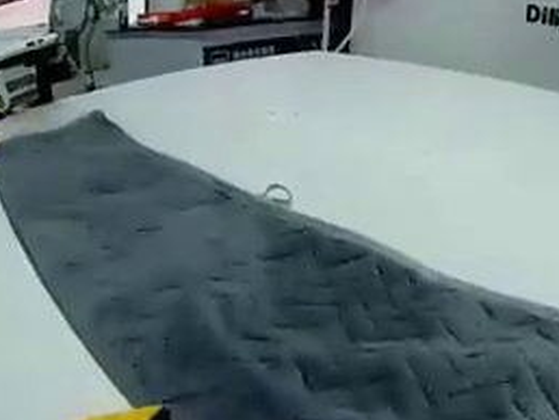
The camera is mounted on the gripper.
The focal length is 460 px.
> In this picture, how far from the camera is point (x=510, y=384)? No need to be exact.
0.15 m.
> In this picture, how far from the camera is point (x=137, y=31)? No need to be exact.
2.57 m.
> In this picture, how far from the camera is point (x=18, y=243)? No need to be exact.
0.33 m.
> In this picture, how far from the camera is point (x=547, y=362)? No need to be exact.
0.16 m.
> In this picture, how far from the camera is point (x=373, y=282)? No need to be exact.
0.23 m.
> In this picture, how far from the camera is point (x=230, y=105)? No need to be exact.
0.68 m.
